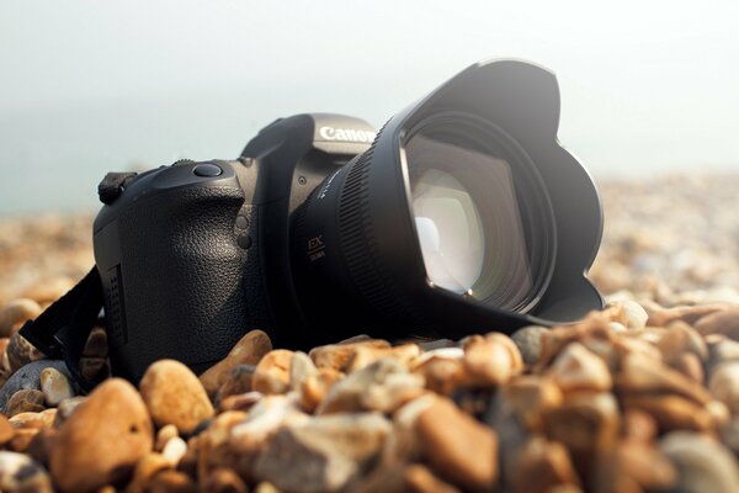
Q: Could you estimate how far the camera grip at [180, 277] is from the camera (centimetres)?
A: 45.0 centimetres
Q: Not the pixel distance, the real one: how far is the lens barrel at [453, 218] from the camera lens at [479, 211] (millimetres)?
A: 14 millimetres
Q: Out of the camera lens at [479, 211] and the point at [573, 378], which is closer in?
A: The point at [573, 378]
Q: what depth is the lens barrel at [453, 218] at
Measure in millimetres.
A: 465 millimetres
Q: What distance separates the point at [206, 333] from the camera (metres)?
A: 0.453 metres
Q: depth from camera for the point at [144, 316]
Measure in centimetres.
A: 45.4 centimetres
